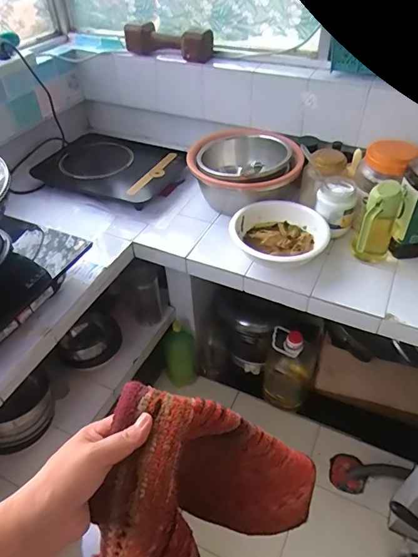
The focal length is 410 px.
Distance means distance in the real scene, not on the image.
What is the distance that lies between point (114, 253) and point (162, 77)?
22.72 inches

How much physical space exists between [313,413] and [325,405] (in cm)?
4.9

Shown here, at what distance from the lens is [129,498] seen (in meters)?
0.335

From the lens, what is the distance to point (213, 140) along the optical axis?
3.564ft

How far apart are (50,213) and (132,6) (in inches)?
25.80

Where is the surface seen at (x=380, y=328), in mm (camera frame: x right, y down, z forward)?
(350, 103, 834)

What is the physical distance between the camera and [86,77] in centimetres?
125.3

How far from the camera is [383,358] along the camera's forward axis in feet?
3.786

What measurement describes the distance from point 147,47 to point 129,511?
3.874 ft

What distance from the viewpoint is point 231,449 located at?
18.63 inches

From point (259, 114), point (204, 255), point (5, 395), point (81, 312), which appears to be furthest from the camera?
point (259, 114)

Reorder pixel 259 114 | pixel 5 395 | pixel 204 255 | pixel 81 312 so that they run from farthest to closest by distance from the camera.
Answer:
pixel 259 114 > pixel 204 255 > pixel 81 312 > pixel 5 395

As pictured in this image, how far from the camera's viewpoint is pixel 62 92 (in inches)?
47.96

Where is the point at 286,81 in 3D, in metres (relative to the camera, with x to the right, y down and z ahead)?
(0.202, -0.509, 1.054)

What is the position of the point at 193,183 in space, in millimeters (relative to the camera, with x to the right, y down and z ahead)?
(-45, -279, 1189)

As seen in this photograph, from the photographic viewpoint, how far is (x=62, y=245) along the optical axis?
1555 mm

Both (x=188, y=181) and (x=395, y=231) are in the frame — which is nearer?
(x=395, y=231)

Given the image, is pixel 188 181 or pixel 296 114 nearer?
pixel 296 114

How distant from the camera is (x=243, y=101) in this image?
1131 mm

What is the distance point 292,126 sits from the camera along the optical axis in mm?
1093

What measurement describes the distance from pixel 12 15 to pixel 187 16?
0.491 m

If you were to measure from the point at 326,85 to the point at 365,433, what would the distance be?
1.029 meters

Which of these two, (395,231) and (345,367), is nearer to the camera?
(395,231)
